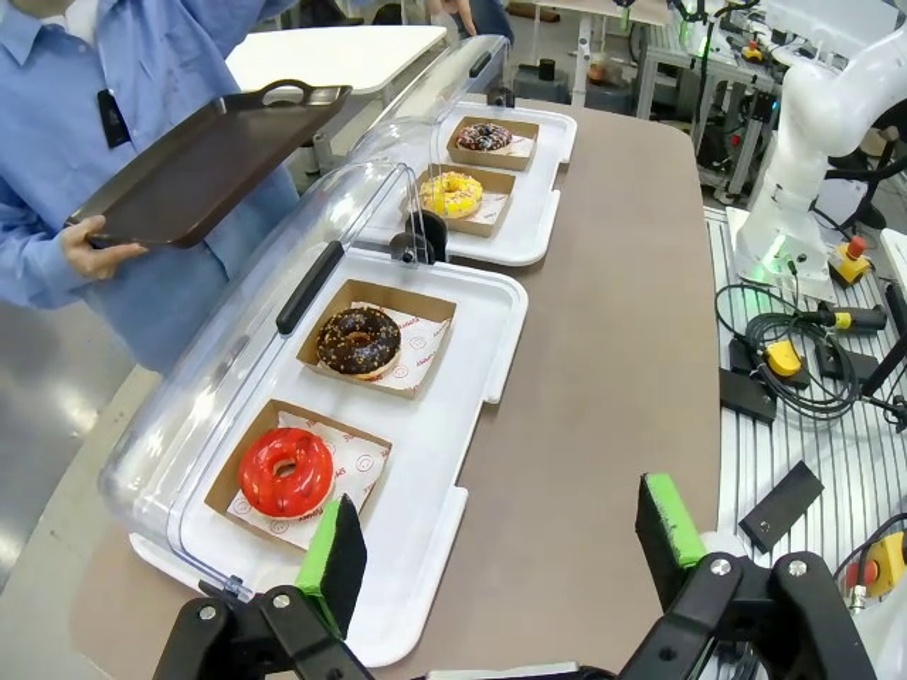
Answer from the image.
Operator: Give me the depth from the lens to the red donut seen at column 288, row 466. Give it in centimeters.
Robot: 45.5 centimeters
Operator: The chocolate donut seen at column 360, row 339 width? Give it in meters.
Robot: 0.090 meters
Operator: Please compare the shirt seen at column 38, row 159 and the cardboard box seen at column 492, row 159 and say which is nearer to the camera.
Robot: the shirt
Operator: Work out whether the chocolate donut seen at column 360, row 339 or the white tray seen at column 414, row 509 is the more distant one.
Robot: the chocolate donut
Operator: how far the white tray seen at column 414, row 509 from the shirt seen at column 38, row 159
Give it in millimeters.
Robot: 542 millimeters
